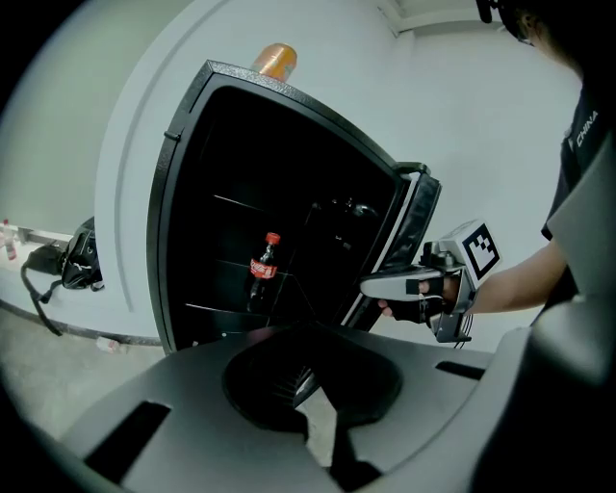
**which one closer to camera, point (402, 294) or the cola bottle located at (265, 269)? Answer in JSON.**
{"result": "point (402, 294)"}

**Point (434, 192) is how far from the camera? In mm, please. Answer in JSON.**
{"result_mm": 200}

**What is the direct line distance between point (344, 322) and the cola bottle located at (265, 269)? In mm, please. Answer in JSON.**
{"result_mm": 216}

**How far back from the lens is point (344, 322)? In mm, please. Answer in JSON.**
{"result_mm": 309}

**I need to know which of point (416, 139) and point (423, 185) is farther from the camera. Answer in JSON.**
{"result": "point (416, 139)"}

